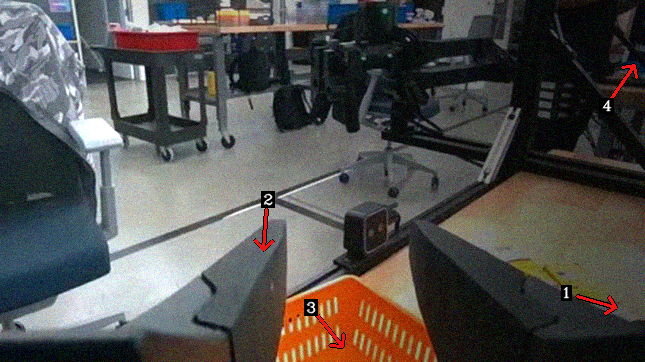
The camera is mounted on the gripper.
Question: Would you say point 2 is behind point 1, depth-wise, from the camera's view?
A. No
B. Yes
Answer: A

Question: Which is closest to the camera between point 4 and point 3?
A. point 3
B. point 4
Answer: A

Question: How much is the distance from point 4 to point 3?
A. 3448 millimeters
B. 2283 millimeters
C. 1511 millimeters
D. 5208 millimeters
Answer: B

